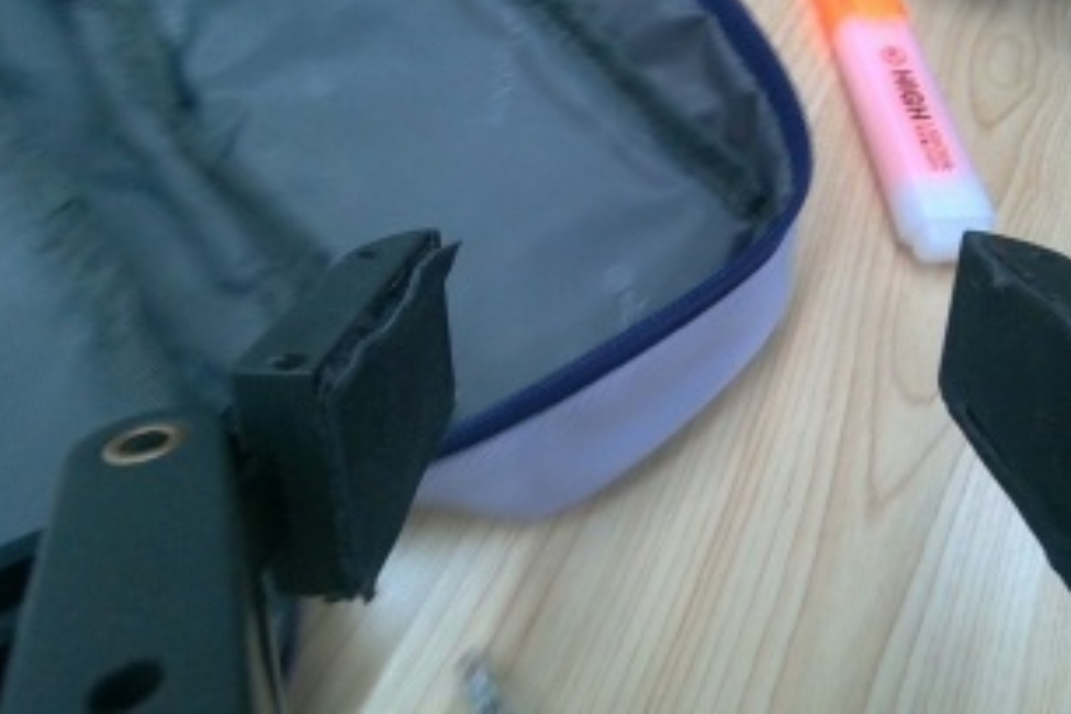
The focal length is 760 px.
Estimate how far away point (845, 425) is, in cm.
18.0
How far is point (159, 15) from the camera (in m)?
0.20
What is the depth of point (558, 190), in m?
0.19
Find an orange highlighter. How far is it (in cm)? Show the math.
Pixel: (936, 197)
Edges: (856, 109), (934, 78)
Span in the image = √((934 − 856)² + (109 − 78)²) = 84 px
True span ≈ 2.4 cm
Distance from the camera = focal length × true span ÷ span in the image = 760 × 2.4 ÷ 84 = 21.7 cm
